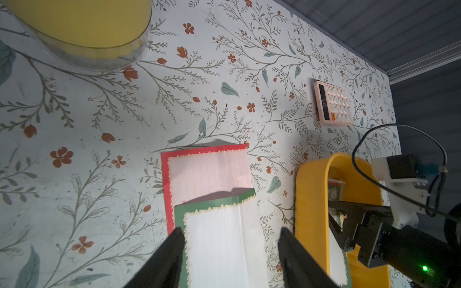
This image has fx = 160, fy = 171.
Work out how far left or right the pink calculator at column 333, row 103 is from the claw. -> 22.9 cm right.
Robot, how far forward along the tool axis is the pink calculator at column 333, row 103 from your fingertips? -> 29.3 cm.
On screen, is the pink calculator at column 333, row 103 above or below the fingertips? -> Above.
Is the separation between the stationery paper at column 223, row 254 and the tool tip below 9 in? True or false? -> True.
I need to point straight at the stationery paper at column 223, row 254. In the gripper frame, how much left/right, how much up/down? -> 0.9 cm left, 11.9 cm down.
